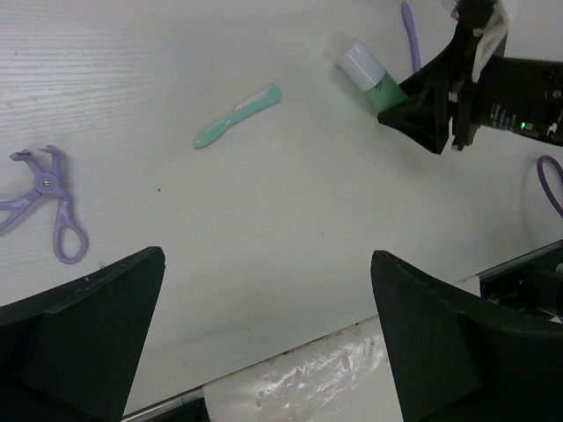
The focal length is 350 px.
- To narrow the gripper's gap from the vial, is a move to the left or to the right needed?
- Right
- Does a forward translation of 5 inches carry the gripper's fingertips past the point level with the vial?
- Nope
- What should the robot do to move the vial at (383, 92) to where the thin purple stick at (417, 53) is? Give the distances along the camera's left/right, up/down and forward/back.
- Right: 2.2 inches, up: 2.6 inches, forward: 2.0 inches
